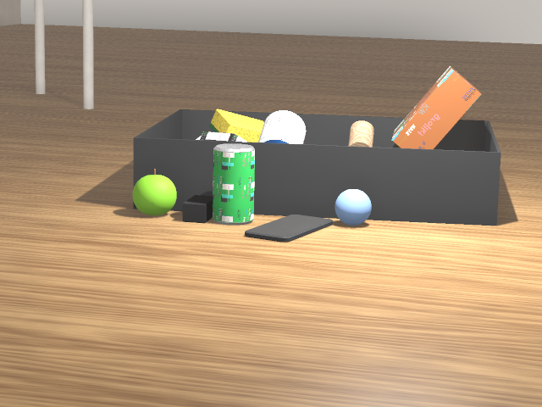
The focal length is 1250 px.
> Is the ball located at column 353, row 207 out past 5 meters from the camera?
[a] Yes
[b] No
b
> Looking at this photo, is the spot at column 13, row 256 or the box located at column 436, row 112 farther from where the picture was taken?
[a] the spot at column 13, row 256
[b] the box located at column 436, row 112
b
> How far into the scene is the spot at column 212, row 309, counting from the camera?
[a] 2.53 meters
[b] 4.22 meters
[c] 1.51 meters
c
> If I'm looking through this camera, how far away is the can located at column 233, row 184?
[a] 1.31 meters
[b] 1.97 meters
b
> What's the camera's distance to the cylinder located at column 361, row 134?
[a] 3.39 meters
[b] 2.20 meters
b
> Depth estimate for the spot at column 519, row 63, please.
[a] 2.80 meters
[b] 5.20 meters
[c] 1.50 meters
b
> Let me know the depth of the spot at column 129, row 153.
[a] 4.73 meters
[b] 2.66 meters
b
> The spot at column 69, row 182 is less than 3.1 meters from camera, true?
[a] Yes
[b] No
a
